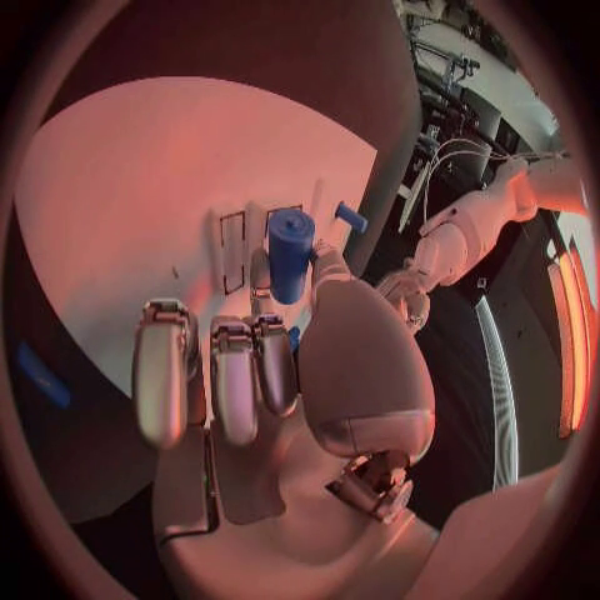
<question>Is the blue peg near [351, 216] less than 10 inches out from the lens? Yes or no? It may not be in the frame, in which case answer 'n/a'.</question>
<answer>yes</answer>
